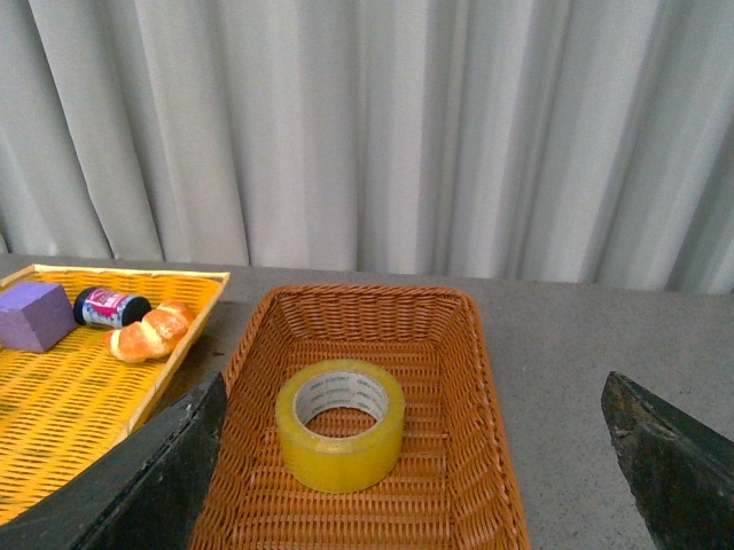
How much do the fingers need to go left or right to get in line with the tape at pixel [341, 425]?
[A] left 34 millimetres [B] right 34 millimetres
A
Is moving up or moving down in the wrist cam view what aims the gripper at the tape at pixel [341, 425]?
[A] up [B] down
B
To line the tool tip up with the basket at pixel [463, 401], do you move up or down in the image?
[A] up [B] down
B
